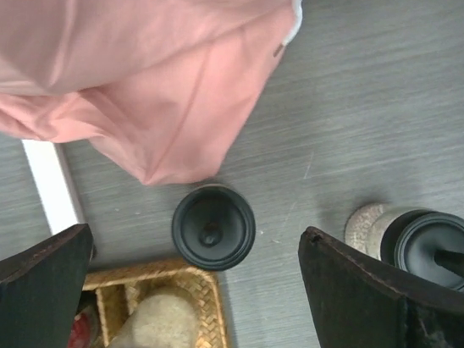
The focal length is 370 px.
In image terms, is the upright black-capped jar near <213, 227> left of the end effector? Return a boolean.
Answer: false
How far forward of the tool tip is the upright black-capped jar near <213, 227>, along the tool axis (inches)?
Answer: approx. 2.5 inches
